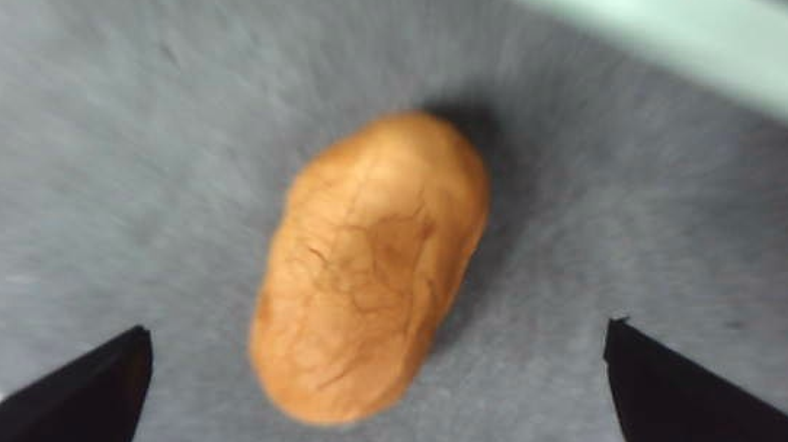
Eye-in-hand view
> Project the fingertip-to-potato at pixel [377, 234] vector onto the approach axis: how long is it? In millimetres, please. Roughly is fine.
about 46mm
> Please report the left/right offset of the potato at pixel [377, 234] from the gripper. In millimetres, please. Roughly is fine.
1mm left
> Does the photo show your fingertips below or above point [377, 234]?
below
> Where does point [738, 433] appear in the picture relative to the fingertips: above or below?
below
